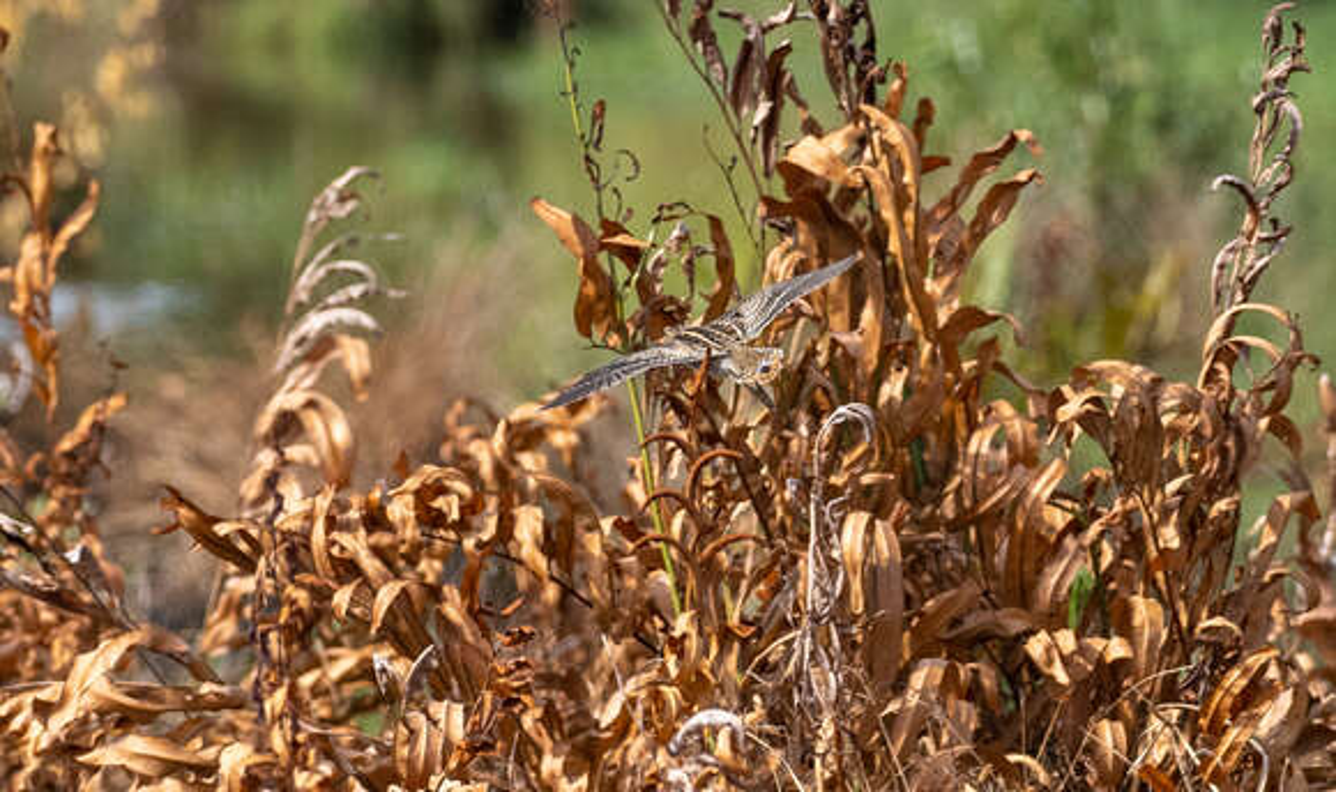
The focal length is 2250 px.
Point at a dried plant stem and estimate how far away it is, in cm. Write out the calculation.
Pixel: (618, 302)
Opposite edges: (563, 21), (678, 611)
Size in pixels = √((678 − 563)² + (611 − 21)²) = 601 px
Physical size ≈ 69.2 cm
Distance = focal length × physical size ÷ size in pixels = 2250 × 69.2 ÷ 601 = 259.1 cm
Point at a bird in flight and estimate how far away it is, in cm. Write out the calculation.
Pixel: (715, 341)
Opposite edges: (542, 408), (858, 256)
Size in pixels = √((858 − 542)² + (408 − 256)²) = 351 px
Physical size ≈ 38.1 cm
Distance = focal length × physical size ÷ size in pixels = 2250 × 38.1 ÷ 351 = 244.2 cm
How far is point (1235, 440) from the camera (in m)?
2.615
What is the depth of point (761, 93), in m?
2.750
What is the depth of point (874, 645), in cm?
256.6
